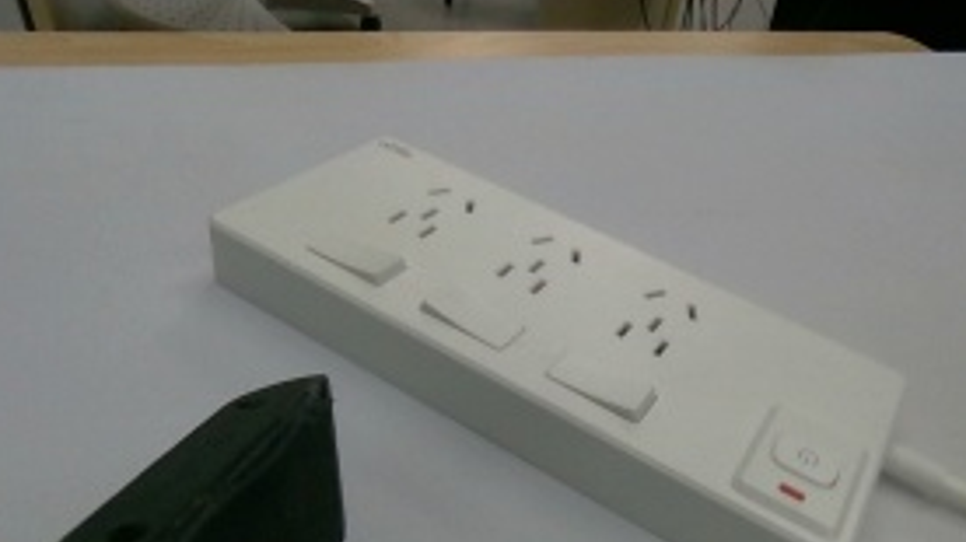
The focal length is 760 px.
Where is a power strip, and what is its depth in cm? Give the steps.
Position in the image: (677, 400)
Opposite edges: (255, 196), (866, 501)
Size in pixels = √((866 - 255)² + (501 - 196)²) = 683 px
Actual size ≈ 21.1 cm
Depth = focal length × actual size / size in pixels = 760 × 21.1 / 683 = 23.5 cm
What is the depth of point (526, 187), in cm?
33.6
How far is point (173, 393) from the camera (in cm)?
21.6
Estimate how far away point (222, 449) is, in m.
0.074
